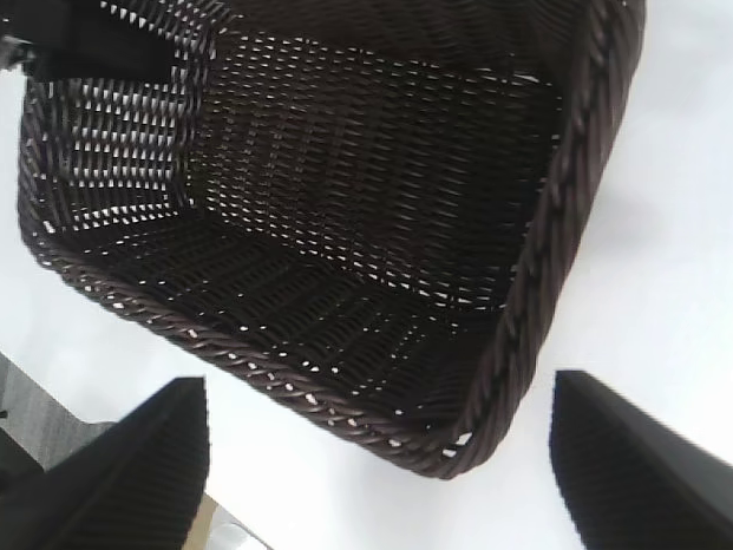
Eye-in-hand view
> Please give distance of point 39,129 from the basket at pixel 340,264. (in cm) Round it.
18 centimeters
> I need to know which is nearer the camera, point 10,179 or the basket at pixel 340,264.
The basket at pixel 340,264
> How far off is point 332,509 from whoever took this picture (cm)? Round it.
34 centimeters
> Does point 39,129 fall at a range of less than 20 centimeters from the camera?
No
